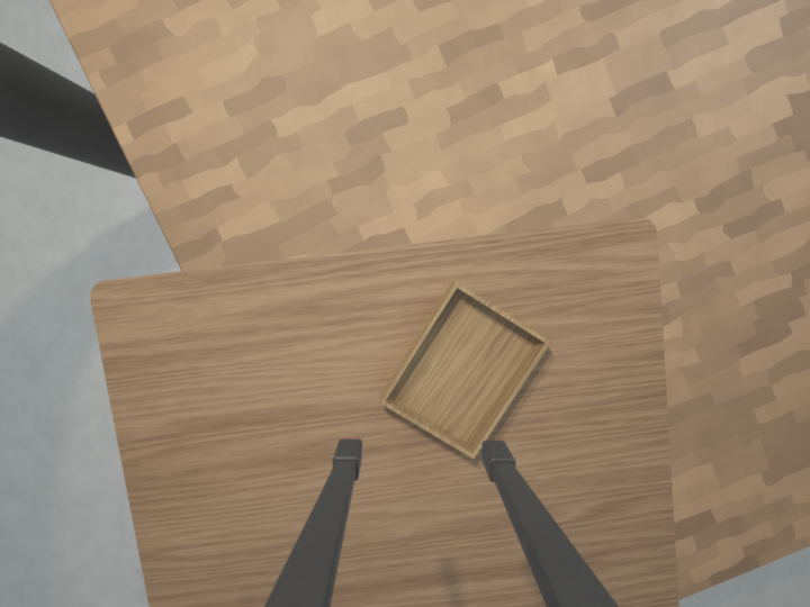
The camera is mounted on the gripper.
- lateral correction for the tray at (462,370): Right
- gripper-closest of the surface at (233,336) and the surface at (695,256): The surface at (233,336)
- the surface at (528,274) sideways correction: Right: 4.4 inches
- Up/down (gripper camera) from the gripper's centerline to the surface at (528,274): Up
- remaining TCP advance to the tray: 9.8 inches
